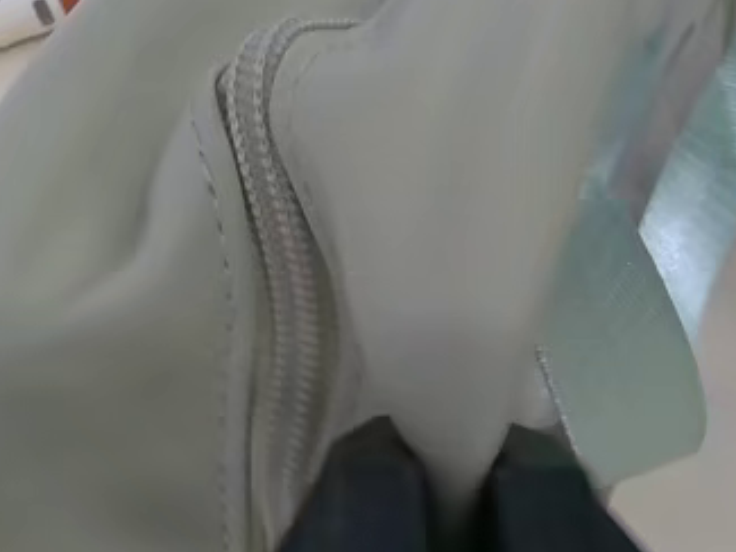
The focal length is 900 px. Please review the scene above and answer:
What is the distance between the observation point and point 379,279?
8.9 centimetres

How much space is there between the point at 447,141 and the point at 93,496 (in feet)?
0.20

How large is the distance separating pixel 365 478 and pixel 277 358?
0.090 feet

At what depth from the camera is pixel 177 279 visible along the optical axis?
0.10 metres

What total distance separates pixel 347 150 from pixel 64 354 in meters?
0.04

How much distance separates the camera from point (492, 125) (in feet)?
0.30

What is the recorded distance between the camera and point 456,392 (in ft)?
0.27

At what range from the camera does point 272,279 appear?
0.320 ft

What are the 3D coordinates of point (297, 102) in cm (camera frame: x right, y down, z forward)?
(-0.8, -1.9, 10.1)

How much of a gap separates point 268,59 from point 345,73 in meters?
0.01

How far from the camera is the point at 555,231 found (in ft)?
0.28

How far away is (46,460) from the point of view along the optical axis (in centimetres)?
10.4

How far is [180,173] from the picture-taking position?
105 millimetres

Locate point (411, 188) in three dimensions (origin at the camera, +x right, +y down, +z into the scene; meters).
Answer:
(0.004, -0.008, 0.090)

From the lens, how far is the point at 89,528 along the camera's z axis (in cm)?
11.1

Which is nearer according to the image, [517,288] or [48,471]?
[517,288]

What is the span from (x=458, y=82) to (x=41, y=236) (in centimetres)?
5.0

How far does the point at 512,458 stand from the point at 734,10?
14.7 centimetres

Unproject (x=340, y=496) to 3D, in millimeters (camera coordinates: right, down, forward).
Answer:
(-2, 18, 72)
